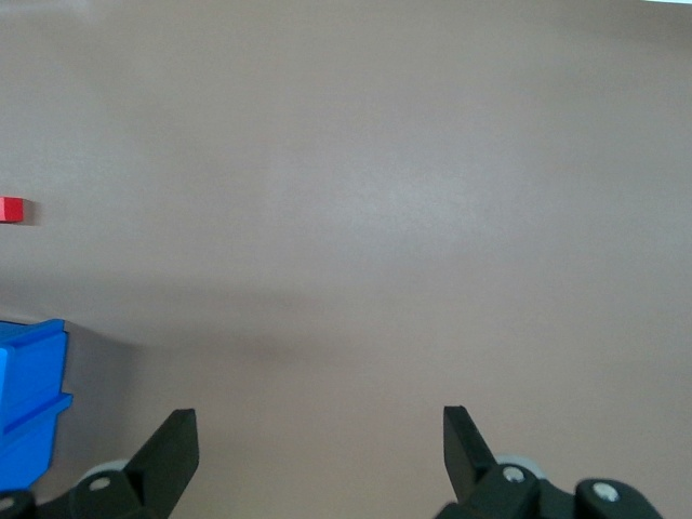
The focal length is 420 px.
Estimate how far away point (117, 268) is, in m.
0.645
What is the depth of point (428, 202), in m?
0.654
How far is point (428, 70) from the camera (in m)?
0.641
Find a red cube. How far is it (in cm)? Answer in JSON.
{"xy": [11, 205], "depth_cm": 61.2}
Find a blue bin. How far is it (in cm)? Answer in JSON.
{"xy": [32, 348], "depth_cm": 56.0}
